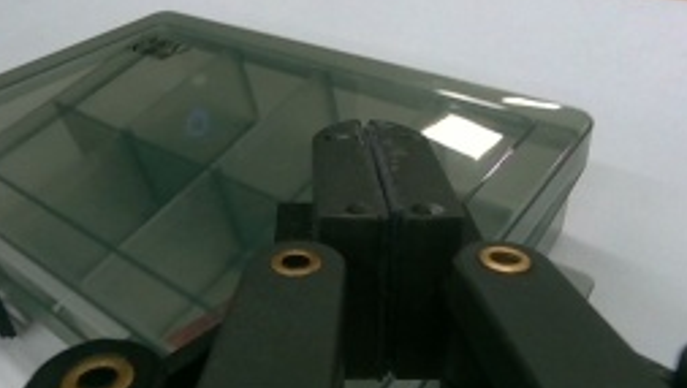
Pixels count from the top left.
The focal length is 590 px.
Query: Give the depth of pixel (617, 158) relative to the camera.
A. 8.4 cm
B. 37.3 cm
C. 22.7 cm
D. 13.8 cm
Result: C
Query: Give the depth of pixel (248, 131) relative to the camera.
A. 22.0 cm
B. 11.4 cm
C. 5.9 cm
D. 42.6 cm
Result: A
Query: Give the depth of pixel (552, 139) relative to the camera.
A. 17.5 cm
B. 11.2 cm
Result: A
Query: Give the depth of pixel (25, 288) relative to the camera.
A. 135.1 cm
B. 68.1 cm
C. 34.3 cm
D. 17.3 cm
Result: D
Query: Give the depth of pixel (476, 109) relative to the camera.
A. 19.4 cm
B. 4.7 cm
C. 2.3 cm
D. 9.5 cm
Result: A
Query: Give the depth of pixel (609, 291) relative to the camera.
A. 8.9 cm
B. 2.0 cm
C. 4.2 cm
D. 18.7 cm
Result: D
